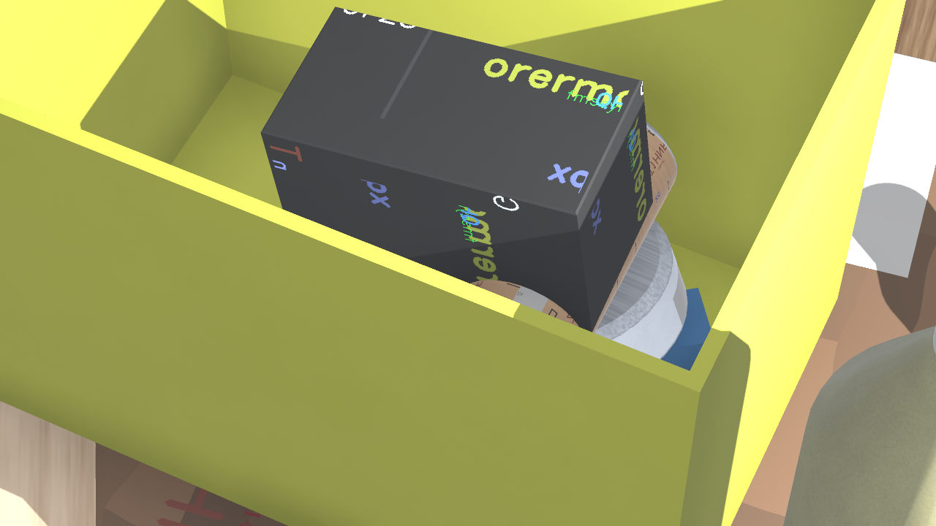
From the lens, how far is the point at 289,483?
3.077 feet

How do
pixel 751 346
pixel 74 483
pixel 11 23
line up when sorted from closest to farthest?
pixel 751 346
pixel 11 23
pixel 74 483

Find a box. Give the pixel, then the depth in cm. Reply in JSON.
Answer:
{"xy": [466, 157], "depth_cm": 86.6}

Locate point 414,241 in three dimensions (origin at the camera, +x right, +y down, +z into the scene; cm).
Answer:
(-2.0, -0.8, 90.2)

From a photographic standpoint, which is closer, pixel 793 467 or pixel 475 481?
pixel 475 481

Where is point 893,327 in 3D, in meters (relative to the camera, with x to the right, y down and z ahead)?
(0.182, 0.028, 1.023)

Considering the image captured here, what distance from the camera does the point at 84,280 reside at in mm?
881

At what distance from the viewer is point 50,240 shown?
0.868 m

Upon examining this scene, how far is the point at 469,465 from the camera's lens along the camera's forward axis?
0.857 meters

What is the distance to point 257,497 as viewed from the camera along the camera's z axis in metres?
0.962

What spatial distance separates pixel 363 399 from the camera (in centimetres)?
85.4

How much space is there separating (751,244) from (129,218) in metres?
0.305

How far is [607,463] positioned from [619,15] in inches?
8.28

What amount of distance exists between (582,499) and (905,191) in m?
0.297

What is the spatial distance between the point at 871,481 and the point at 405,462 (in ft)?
0.758

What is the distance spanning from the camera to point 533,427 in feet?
2.669

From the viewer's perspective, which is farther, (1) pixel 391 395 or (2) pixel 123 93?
(2) pixel 123 93

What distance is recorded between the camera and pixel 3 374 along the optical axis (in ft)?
3.216
